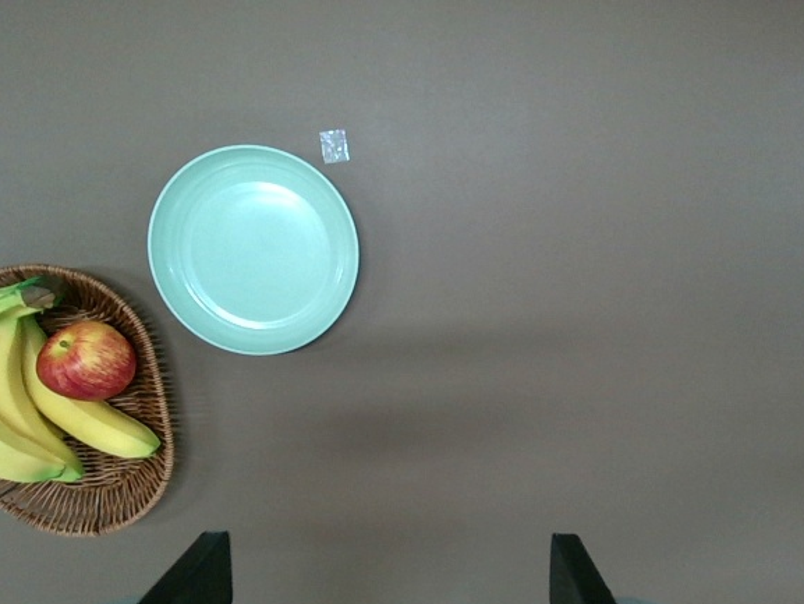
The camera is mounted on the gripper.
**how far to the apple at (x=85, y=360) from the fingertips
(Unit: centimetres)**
Approximately 43.2 centimetres

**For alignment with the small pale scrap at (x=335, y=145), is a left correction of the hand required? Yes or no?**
Yes

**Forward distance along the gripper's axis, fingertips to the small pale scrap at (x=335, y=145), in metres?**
Approximately 0.375 metres

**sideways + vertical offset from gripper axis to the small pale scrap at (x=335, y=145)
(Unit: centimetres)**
Left: 7.8 centimetres; up: 21.8 centimetres

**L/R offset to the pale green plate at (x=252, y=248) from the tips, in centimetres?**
Left: 16.2 centimetres

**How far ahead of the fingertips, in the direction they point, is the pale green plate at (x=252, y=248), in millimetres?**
Approximately 379 millimetres

